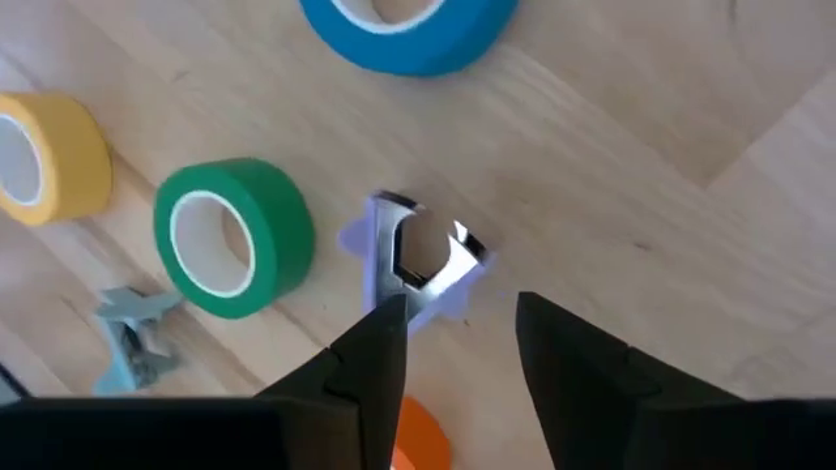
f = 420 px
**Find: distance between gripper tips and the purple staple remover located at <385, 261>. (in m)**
0.042 m from the fingertips.

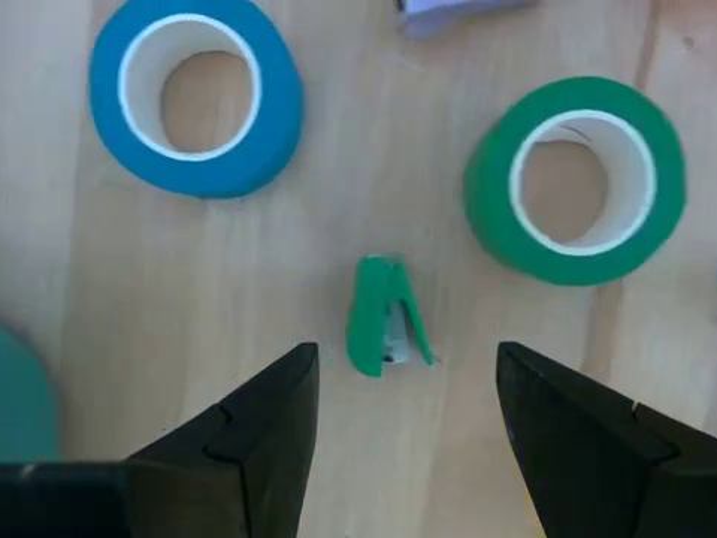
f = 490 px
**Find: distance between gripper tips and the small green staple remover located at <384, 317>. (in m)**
0.045 m from the fingertips.

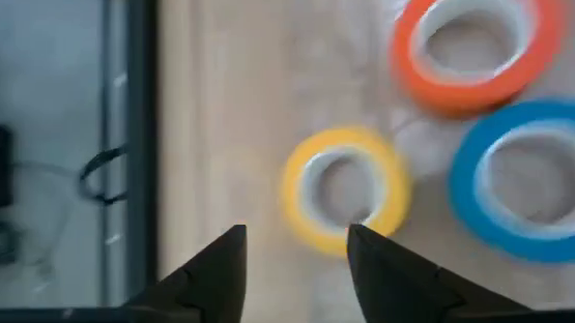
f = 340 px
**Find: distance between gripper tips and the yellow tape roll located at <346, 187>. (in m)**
0.077 m from the fingertips.

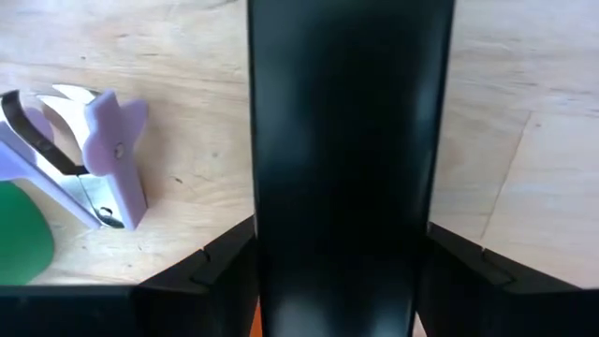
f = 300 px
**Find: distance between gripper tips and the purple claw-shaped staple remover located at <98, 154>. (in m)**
0.076 m from the fingertips.

